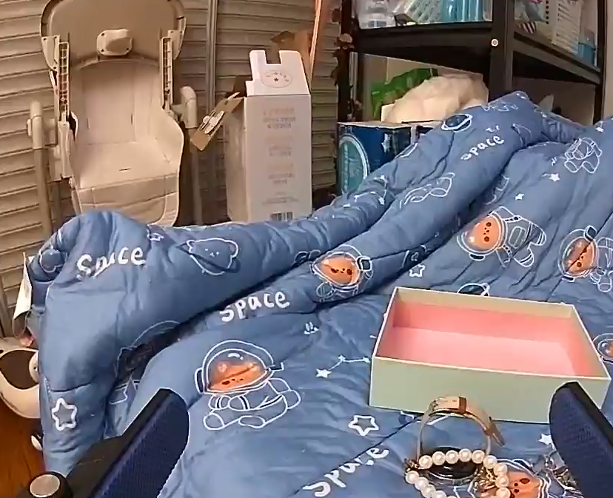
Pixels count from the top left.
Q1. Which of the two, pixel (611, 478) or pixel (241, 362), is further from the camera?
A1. pixel (241, 362)

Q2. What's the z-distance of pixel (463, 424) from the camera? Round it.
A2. 33 cm

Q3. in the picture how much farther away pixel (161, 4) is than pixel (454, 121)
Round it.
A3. 59 cm

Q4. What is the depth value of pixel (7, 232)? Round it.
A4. 125 cm

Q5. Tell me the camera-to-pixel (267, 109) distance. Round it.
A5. 73 cm

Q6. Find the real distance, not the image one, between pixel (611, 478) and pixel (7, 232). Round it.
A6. 158 cm

